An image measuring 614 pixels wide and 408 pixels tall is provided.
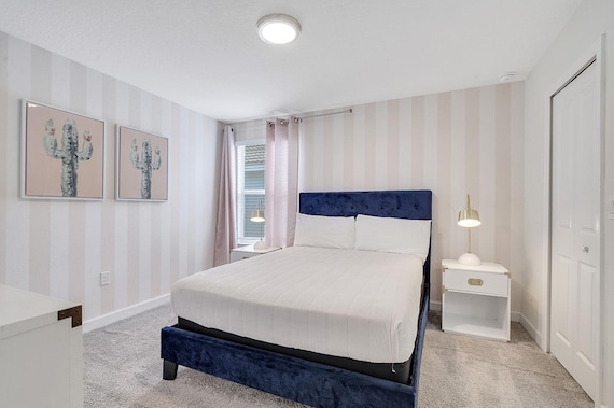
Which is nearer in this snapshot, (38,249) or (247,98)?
(38,249)

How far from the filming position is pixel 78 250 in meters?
2.46

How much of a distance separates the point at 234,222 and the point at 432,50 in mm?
3146

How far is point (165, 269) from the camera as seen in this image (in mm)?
3329

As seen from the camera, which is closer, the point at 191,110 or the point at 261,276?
the point at 261,276

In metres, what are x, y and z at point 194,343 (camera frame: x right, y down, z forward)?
(-0.68, 0.85, 1.68)

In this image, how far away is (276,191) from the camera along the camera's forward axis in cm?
384

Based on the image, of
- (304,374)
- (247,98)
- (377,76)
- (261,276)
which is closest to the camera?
(304,374)

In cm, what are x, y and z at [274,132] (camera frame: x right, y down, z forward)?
(-46, -98, 390)

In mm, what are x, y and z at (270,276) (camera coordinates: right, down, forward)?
(-247, 489, 1890)

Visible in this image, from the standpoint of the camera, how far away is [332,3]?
1.78 meters

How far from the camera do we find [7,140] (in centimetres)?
204

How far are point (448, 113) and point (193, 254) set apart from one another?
11.6ft

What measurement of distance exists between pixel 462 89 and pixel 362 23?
1.71 metres

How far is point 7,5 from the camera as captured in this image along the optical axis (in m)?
1.76

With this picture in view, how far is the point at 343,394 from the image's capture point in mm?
1336

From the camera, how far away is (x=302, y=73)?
271cm

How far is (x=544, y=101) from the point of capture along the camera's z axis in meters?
2.36

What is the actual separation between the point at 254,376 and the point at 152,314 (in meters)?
1.96

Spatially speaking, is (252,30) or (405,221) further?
(405,221)

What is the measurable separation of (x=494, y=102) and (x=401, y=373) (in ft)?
9.51

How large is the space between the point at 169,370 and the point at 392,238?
225cm

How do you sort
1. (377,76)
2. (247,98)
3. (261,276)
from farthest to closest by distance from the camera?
(247,98)
(377,76)
(261,276)
